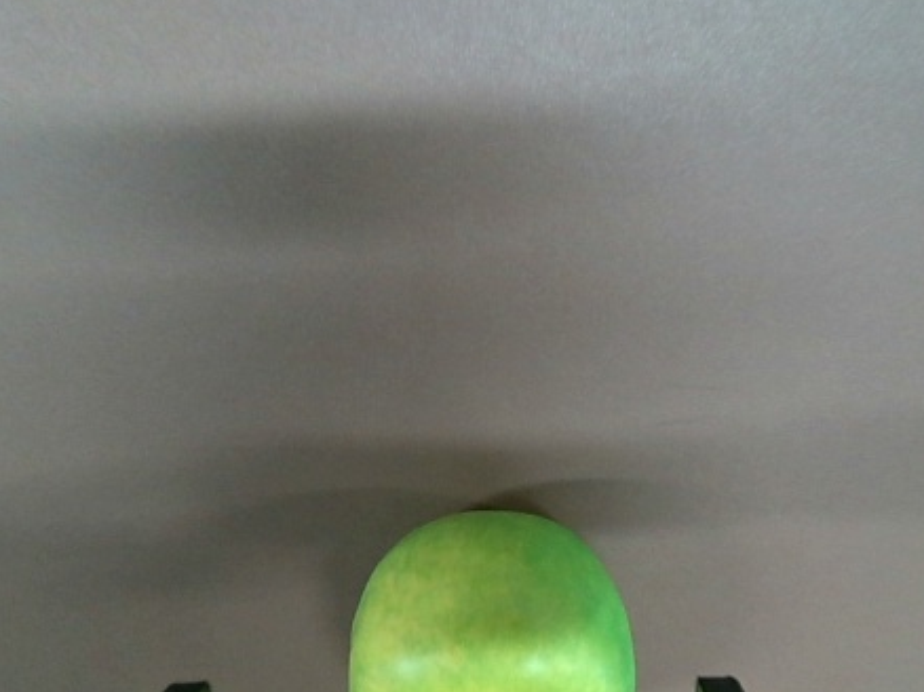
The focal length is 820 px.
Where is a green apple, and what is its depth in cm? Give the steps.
Pixel: (492, 652)
Edges: (351, 659), (633, 659)
Span in pixels = 633 − 351 = 282 px
True span ≈ 7.7 cm
Depth = focal length × true span ÷ span in pixels = 820 × 7.7 ÷ 282 = 22.4 cm
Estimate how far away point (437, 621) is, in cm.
21.2
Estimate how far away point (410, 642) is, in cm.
21.1
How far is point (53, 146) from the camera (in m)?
0.220
